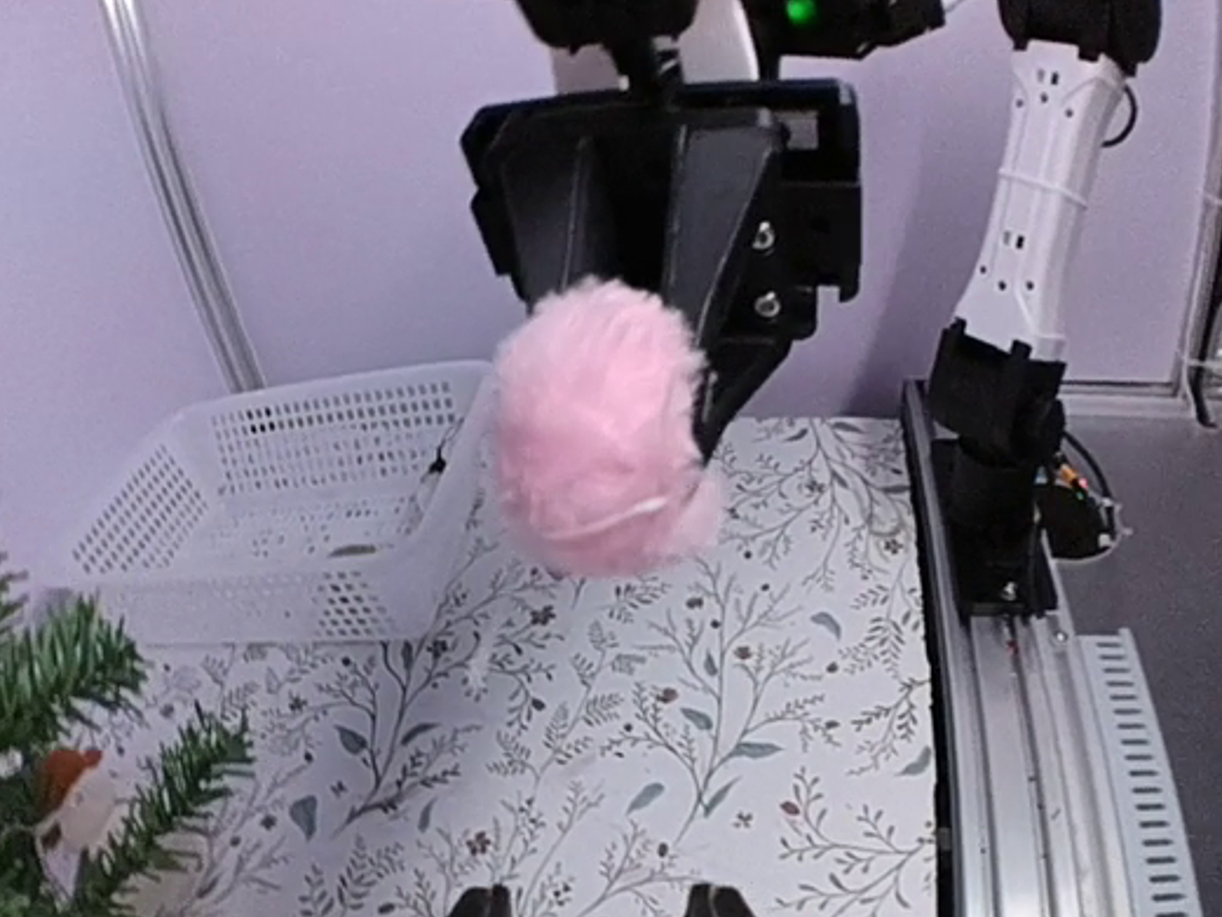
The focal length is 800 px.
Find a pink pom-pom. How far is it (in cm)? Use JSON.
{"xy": [608, 488], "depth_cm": 13.5}
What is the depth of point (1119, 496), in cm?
53.7
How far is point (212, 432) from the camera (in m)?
0.70
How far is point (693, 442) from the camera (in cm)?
14.4
